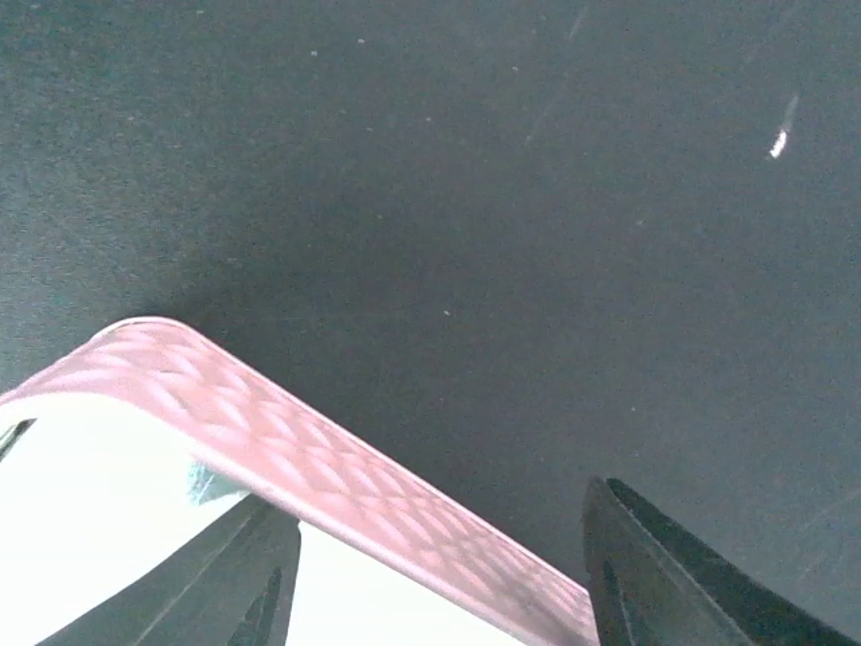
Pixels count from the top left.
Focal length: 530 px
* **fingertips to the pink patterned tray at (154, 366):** 5 centimeters.
